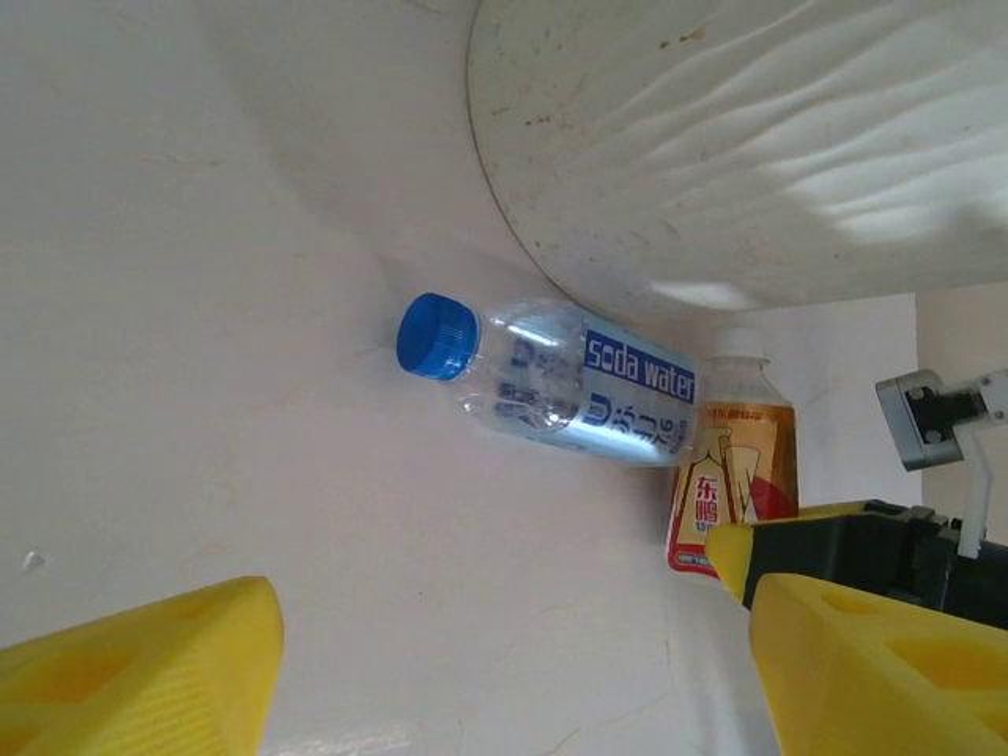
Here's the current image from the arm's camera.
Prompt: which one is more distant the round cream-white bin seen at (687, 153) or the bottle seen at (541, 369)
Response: Looks like the bottle.

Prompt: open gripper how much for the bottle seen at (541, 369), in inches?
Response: Somewhere near 2.6 in.

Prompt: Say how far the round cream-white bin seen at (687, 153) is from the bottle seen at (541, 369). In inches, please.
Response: 3.9 in

